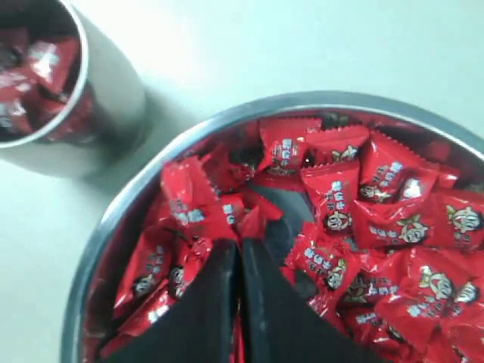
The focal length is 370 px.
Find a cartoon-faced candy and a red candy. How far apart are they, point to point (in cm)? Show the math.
Cartoon-faced candy: at (466, 219), depth ≈ 17.2 cm
Red candy: at (331, 184), depth ≈ 18.1 cm
Difference in the image plane ≈ 6.1 cm
Depth difference = 18.1 - 17.2 = 0.9 cm
Distance = √(difference in the image plane² + depth difference²) = √(6.1² + 0.9²) = 6.2 cm
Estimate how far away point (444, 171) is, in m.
0.175
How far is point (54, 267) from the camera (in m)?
0.207
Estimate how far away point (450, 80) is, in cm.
20.5
